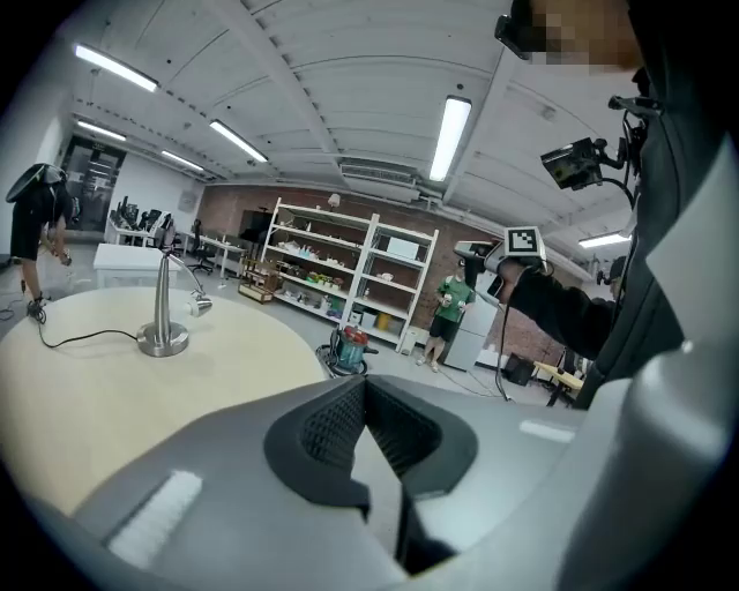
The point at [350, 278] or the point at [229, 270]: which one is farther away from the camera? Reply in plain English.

Of the point at [350, 278] and the point at [229, 270], the one sitting further away is the point at [229, 270].

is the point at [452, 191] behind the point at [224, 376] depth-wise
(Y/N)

Y

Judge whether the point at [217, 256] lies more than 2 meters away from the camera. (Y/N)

Y

